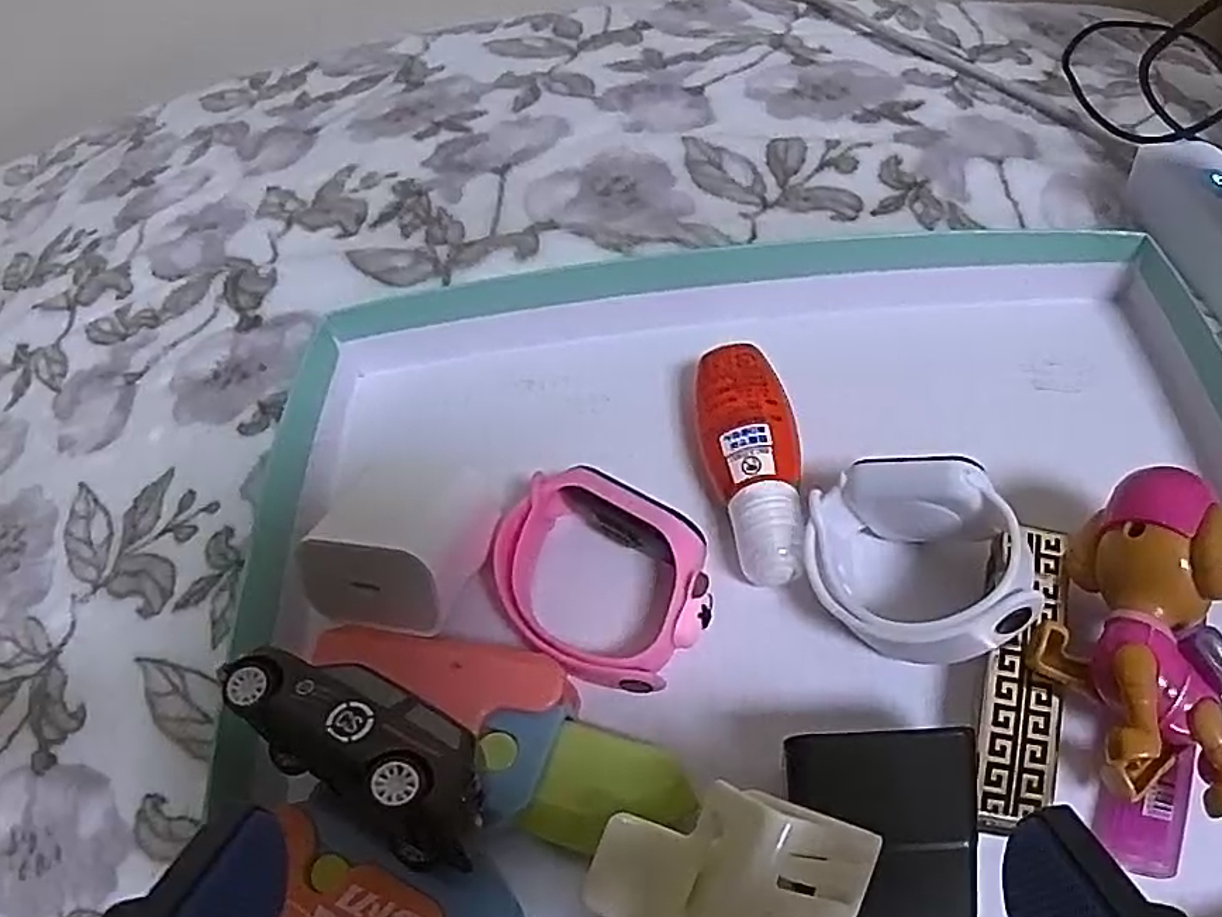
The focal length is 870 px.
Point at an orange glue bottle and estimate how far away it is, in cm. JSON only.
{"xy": [744, 423], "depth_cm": 23.5}
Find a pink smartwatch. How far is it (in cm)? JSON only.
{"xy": [610, 506], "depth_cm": 23.0}
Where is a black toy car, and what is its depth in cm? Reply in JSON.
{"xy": [392, 759], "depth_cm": 16.6}
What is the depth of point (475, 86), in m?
0.406
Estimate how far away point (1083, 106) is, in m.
0.316
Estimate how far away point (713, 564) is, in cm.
23.6
